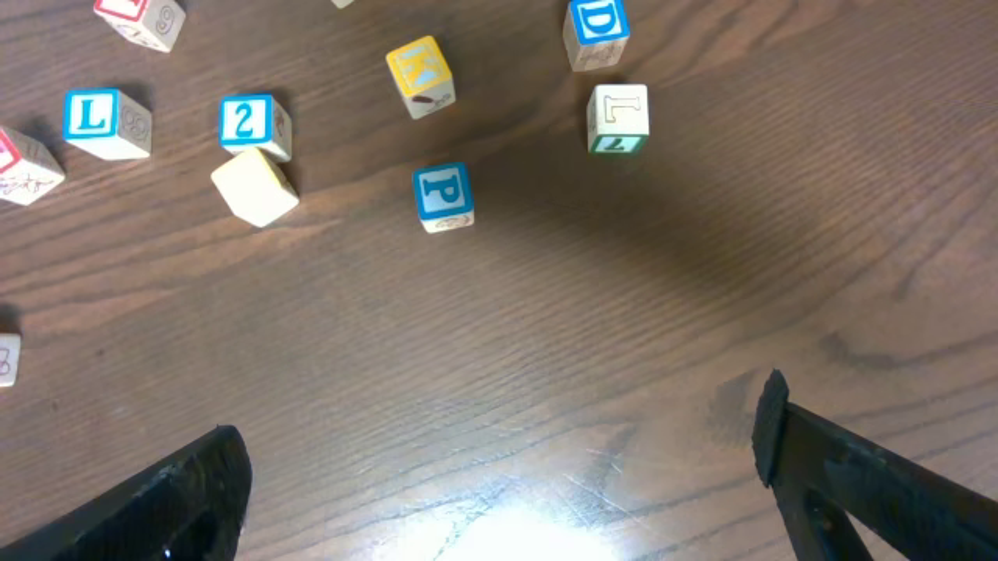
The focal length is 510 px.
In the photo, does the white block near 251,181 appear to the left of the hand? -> yep
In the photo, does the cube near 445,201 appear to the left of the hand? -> yep
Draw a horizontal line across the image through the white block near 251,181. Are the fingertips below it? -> Yep.
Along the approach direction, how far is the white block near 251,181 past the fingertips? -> 8.1 inches or so.
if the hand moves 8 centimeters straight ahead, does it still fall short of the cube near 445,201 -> yep
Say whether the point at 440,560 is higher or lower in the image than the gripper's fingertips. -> In the image, the point at 440,560 appears lower than the gripper's fingertips.
